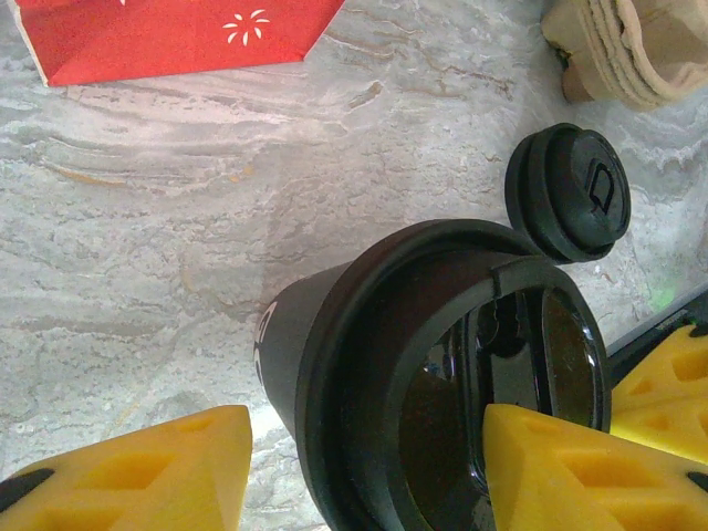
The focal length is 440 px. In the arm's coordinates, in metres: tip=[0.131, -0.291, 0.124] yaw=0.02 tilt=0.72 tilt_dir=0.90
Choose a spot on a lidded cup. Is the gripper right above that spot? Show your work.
Lidded cup: pixel (376, 354)
Where the gripper would land: (365, 429)
Offset right in the image ≈ -0.003 m
Offset up in the image ≈ 0.017 m
Image right, in the arm's axes = (cos(yaw), sin(yaw)) = (cos(0.02), sin(0.02)) = (1.000, 0.020)
Image up, in the arm's axes = (-sin(yaw), cos(yaw)) = (-0.020, 1.000)
Move = offset right * image right + offset up * image up = -0.003 * (1.000, 0.020) + 0.017 * (-0.020, 1.000) = (-0.003, 0.017) m
Goal = tip + move = (0.131, -0.291) + (-0.003, 0.017) = (0.128, -0.274) m
Length of the move = sqrt((-0.003)^2 + 0.017^2) = 0.017 m
Lined up (within 0.02 m)? 0.017 < 0.02, so yes
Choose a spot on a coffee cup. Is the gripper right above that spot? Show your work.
Coffee cup: pixel (443, 365)
Where the gripper would land: (365, 429)
Offset right in the image ≈ 0.012 m
Offset up in the image ≈ 0.014 m
Image right, in the arm's axes = (cos(yaw), sin(yaw)) = (cos(0.02), sin(0.02)) = (1.000, 0.020)
Image up, in the arm's axes = (-sin(yaw), cos(yaw)) = (-0.020, 1.000)
Move = offset right * image right + offset up * image up = 0.012 * (1.000, 0.020) + 0.014 * (-0.020, 1.000) = (0.012, 0.014) m
Goal = tip + move = (0.131, -0.291) + (0.012, 0.014) = (0.143, -0.277) m
Length of the move = sqrt(0.012^2 + 0.014^2) = 0.018 m
Lined up (within 0.02 m)? 0.018 < 0.02, so yes
